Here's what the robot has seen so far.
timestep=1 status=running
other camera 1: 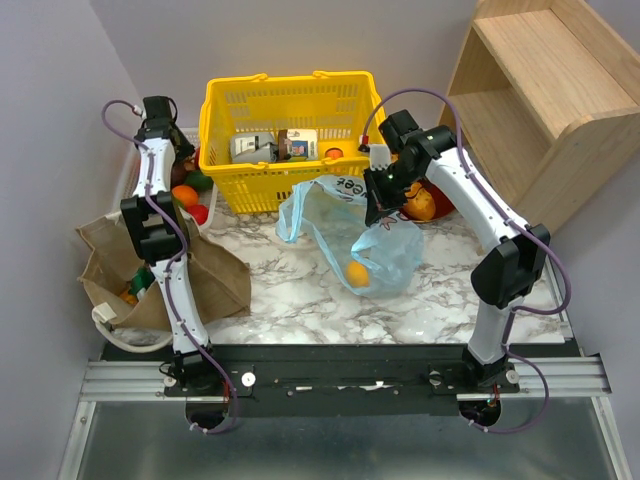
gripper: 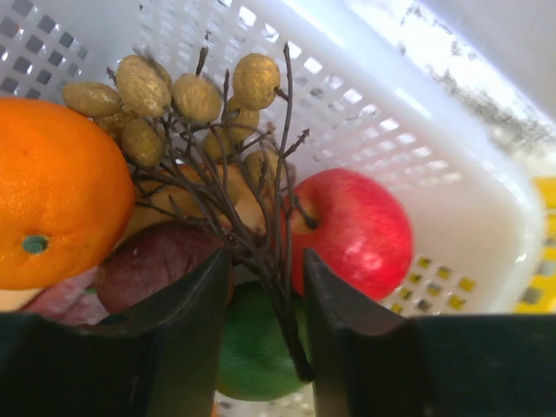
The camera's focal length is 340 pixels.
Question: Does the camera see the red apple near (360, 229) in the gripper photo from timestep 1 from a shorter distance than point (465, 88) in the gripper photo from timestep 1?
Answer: Yes.

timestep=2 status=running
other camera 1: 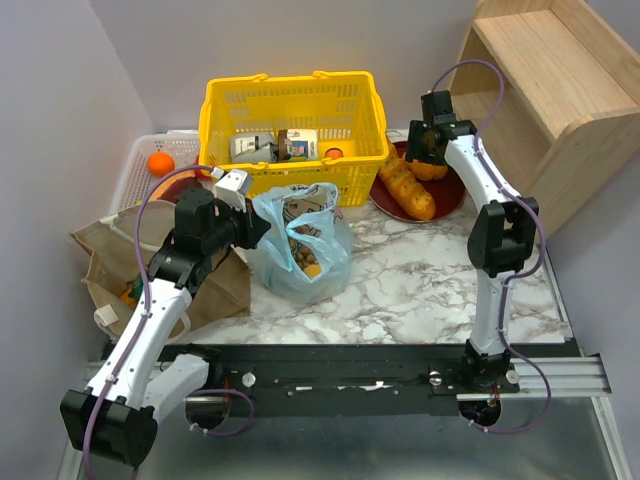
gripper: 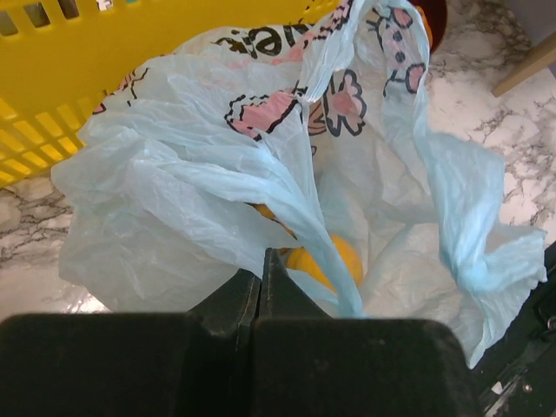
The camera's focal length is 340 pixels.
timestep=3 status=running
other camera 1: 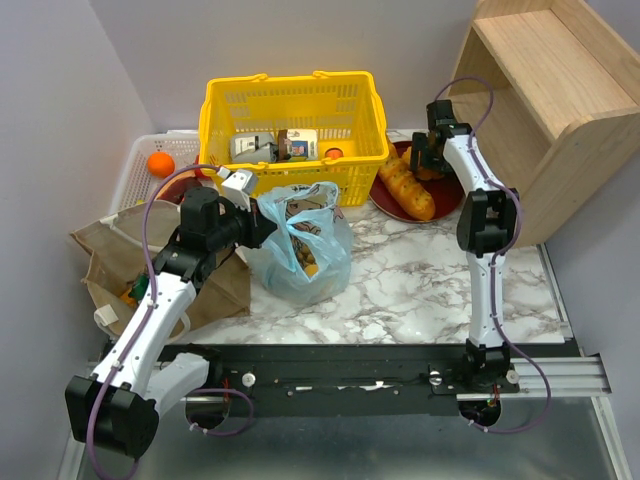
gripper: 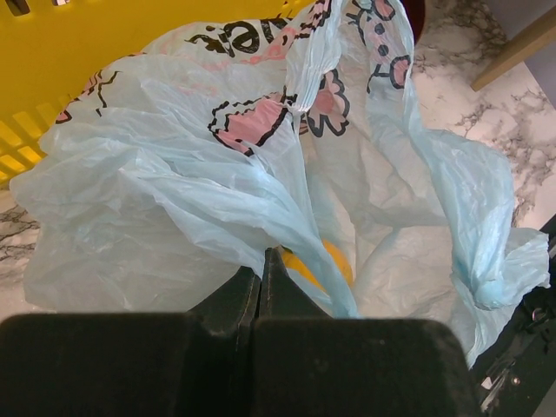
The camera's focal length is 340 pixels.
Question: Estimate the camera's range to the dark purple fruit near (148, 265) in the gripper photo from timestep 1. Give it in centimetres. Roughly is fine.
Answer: Depth: 14 centimeters.

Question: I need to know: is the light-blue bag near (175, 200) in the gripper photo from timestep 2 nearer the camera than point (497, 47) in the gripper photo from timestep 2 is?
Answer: Yes.

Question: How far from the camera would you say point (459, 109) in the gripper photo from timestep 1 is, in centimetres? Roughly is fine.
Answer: Its depth is about 14 centimeters.

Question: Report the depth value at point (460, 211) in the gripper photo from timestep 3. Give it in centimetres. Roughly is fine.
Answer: 18 centimeters from the camera.

